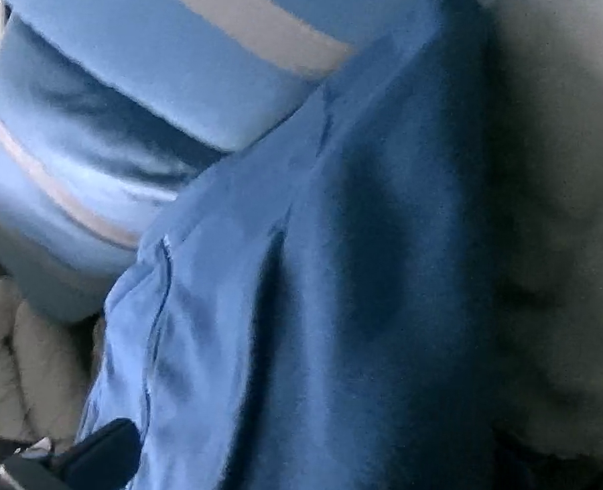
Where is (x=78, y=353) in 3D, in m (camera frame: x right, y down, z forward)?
(-0.410, 0.190, 0.836)

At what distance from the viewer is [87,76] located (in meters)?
0.416

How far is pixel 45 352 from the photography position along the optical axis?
2.606 feet

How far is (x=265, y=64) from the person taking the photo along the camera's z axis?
307 mm

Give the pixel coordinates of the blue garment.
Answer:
(333, 288)

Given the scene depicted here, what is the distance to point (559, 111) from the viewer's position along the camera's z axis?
13.8 centimetres

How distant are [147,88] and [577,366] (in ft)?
1.192

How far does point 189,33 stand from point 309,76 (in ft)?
0.274

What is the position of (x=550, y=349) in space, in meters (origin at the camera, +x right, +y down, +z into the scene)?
(0.069, 0.027, 0.124)

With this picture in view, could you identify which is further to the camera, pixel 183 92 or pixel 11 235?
pixel 11 235

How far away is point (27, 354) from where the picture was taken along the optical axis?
0.784m

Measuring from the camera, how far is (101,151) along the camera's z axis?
17.72 inches

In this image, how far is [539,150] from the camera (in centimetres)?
14.3

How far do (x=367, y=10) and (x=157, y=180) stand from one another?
0.914 feet

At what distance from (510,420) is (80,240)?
23.07 inches

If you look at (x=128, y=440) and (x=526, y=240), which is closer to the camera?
(x=128, y=440)

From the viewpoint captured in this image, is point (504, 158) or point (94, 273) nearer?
point (504, 158)

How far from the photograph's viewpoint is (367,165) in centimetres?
14.4
